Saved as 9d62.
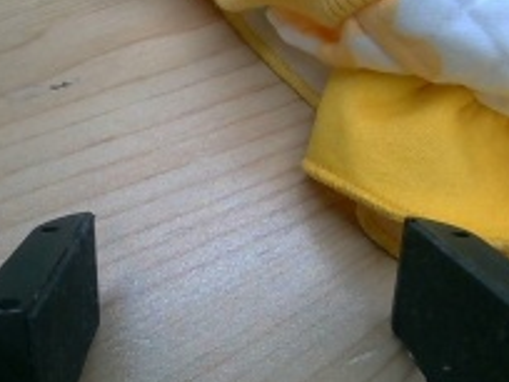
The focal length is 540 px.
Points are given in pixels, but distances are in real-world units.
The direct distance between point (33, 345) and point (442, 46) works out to 0.084 m.
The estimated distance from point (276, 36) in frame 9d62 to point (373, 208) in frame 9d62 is 0.055 m.
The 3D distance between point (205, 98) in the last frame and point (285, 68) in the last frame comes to 0.021 m.
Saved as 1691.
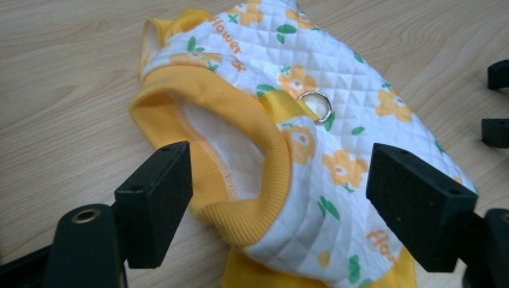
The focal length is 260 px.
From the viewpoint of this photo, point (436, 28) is 0.267 m away.
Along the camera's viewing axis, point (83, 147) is 0.166 m out.
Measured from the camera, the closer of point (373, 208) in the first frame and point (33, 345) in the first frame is point (33, 345) in the first frame.
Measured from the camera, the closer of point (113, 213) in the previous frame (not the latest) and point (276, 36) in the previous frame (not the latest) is point (113, 213) in the previous frame (not the latest).
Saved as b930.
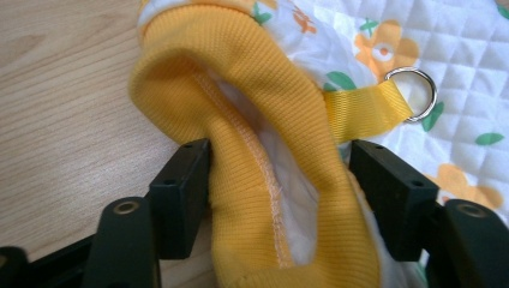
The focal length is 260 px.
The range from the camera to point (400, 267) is 0.070 m.
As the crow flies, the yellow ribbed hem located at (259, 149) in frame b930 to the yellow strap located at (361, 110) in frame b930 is 0.037 m.
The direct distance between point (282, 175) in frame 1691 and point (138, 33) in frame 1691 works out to 0.189 m.
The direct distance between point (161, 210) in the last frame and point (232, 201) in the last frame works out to 0.025 m.
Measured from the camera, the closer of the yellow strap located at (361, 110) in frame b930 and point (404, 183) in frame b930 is point (404, 183) in frame b930.
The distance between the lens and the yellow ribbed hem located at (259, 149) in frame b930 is 0.087 m.
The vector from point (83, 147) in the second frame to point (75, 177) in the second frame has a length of 0.020 m.
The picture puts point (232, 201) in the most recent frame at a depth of 0.083 m.
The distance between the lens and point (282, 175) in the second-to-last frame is 0.119 m.
